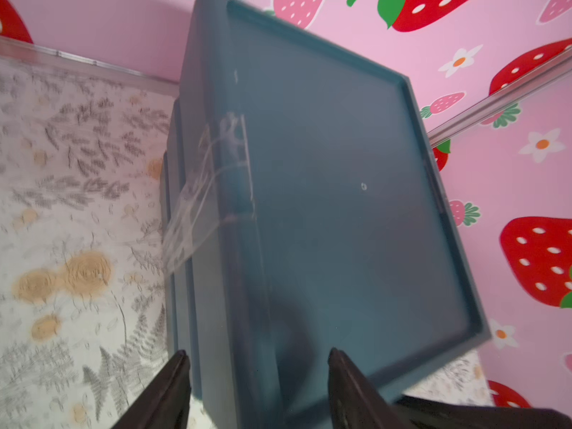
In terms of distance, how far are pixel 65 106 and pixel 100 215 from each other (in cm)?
13.2

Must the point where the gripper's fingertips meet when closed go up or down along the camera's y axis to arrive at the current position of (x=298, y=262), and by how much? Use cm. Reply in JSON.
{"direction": "up", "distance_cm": 3.3}

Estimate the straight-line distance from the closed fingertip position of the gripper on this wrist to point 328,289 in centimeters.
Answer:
4.1

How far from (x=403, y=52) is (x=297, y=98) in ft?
1.30

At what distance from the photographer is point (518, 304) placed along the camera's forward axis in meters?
0.58

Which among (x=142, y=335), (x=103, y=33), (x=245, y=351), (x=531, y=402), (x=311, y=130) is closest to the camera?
(x=245, y=351)

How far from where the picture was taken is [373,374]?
120 millimetres

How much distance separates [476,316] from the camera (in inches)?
6.84

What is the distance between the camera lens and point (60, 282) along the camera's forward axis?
21.6 centimetres

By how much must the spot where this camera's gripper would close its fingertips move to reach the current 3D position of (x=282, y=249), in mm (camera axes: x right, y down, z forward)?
(7, -39, 13)

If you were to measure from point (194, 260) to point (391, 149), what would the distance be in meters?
0.15

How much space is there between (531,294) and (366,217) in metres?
0.65

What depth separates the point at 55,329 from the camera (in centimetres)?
20.4

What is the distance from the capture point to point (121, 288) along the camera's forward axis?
24.1cm

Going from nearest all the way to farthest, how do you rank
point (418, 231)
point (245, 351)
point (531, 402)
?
point (245, 351) → point (418, 231) → point (531, 402)

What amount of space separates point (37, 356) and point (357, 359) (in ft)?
0.91

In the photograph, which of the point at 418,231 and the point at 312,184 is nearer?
the point at 312,184

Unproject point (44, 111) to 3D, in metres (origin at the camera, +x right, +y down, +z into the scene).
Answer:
(-0.274, -0.110, 0.249)

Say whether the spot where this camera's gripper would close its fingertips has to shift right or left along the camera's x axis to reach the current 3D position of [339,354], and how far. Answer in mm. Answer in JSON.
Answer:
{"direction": "right", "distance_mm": 29}

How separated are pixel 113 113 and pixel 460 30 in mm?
543

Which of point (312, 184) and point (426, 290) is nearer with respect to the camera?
point (312, 184)

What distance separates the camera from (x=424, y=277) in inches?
6.45

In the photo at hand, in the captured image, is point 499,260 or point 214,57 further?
point 499,260

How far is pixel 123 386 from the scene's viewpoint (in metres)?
0.22

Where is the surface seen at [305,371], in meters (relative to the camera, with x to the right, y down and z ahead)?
(0.007, 0.058, 0.093)

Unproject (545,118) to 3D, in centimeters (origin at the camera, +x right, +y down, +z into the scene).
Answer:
(53.3, -18.6, 56.3)

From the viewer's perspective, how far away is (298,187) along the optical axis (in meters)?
0.12
